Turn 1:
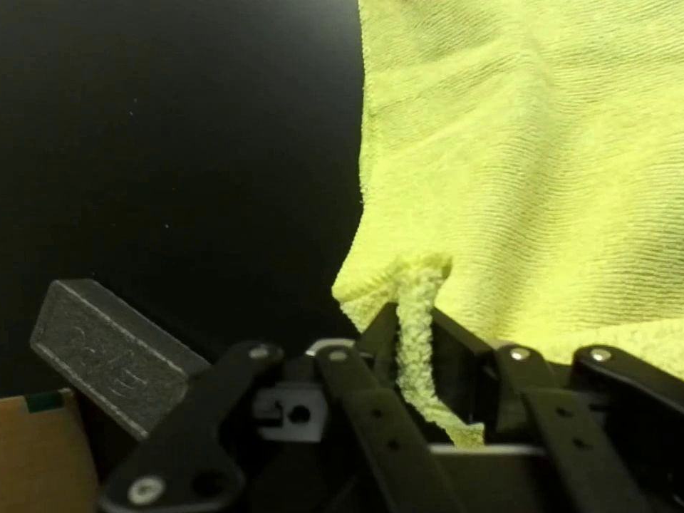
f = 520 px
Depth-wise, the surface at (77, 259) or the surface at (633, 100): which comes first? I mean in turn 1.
the surface at (633, 100)

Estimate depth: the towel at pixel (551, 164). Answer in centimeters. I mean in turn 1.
23.3 cm

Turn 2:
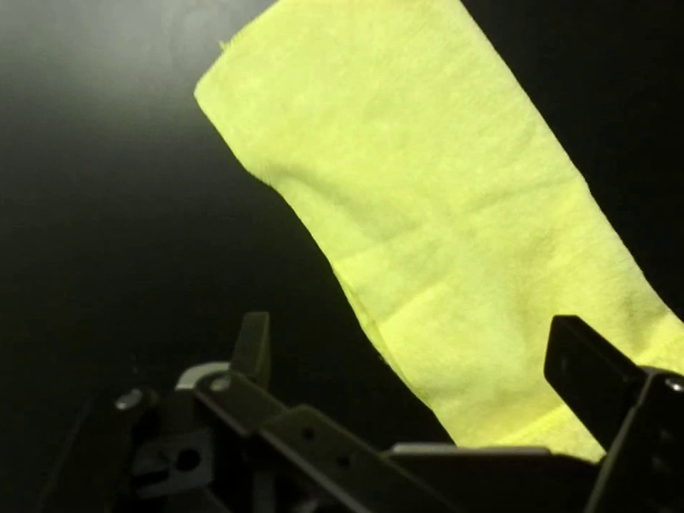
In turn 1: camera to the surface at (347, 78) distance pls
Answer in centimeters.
28.1 cm

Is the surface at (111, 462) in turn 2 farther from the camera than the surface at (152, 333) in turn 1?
no

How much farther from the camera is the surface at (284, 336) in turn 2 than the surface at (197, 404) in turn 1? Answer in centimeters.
25.4 cm

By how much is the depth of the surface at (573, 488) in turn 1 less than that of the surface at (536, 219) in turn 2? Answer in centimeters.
23.3 cm

